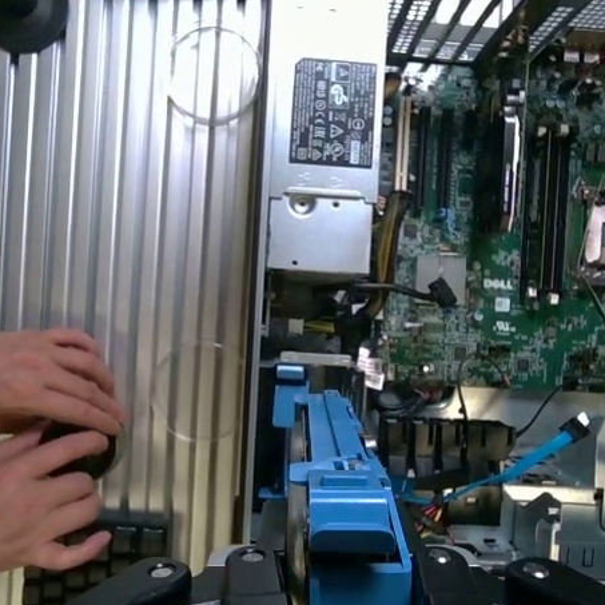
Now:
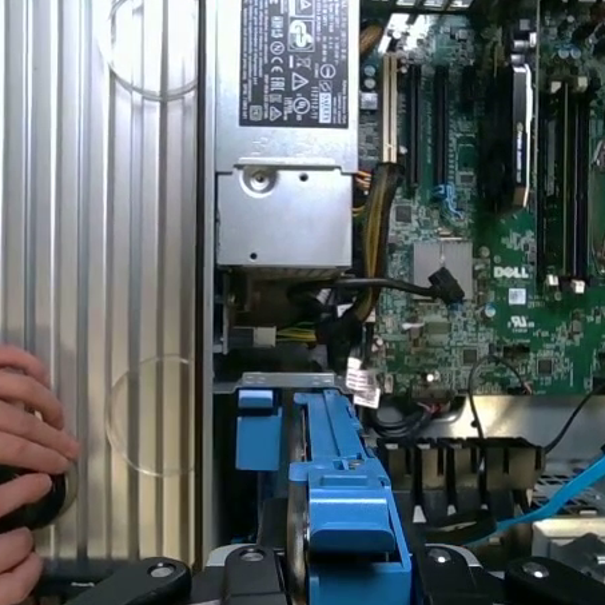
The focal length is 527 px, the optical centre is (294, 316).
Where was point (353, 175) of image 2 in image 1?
[373, 204]
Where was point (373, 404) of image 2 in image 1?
[378, 386]
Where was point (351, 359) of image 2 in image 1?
[362, 349]
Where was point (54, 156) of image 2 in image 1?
[117, 168]
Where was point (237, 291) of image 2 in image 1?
[276, 289]
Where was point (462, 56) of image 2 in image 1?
[466, 101]
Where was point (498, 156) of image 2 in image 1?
[491, 188]
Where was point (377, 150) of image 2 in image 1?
[390, 176]
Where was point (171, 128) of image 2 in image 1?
[217, 149]
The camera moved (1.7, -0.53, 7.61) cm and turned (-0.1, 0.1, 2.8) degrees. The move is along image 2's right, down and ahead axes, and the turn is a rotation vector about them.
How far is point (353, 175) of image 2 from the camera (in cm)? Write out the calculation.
In image 1: (373, 204)
Lens distortion: small
With the camera's turn undone = (373, 204) rotated by (0.1, -0.1, -2.8) degrees = (367, 199)
Shift in y = 199 − 175 = 24 px
Pixels from centre = 199 − 316 = -117 px
Depth = (focal length × move down − pixels from centre × move ahead) / shift = (527 × (-0.53) − (-117) × 7.61) / 24 = (-279.31 − (-890.37)) / 24 = 611.06 / 24 = 25.5 cm
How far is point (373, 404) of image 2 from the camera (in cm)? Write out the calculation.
In image 1: (378, 386)
Lens distortion: small
With the camera's turn undone = (378, 386) rotated by (0.1, -0.1, -2.8) degrees = (380, 381)
Shift in y = 381 − 404 = -23 px
Pixels from centre = 381 − 316 = 65 px
Depth = (focal length × move down − pixels from centre × move ahead) / shift = (527 × (-0.53) − 65 × 7.61) / (-23) = (-279.31 − 494.65) / (-23) = -773.96 / (-23) = 33.7 cm
